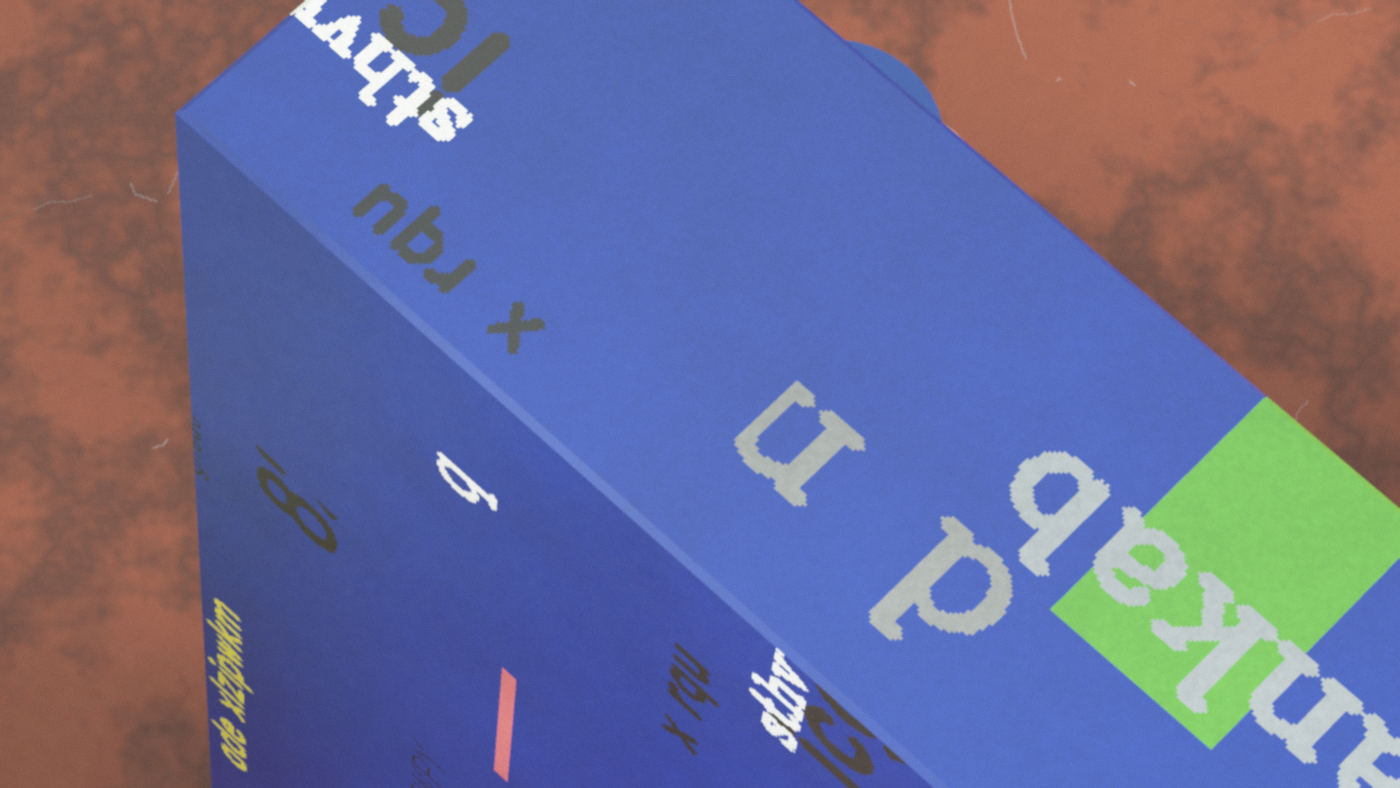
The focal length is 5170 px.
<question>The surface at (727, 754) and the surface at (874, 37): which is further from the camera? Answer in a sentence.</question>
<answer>Out of the surface at (727, 754) and the surface at (874, 37), the one further from the camera is the surface at (874, 37).</answer>
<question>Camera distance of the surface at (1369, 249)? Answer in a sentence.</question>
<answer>In this image, the depth of the surface at (1369, 249) is roughly 84.7 cm.</answer>
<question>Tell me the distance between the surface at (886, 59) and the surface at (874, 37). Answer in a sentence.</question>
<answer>Measured in 3D, the distance from the surface at (886, 59) to the surface at (874, 37) is 15.0 cm.</answer>
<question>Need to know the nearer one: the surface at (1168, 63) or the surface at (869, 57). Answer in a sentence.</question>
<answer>Between the surface at (1168, 63) and the surface at (869, 57), the lens is nearest to the surface at (869, 57).</answer>
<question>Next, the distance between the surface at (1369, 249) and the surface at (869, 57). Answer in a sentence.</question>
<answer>The distance separating the surface at (1369, 249) and the surface at (869, 57) is roughly 16.4 cm.</answer>
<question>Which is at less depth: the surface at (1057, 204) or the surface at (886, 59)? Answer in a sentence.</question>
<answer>Comparing how far the surface at (1057, 204) and the surface at (886, 59) are from the camera, the nearer is the surface at (886, 59).</answer>
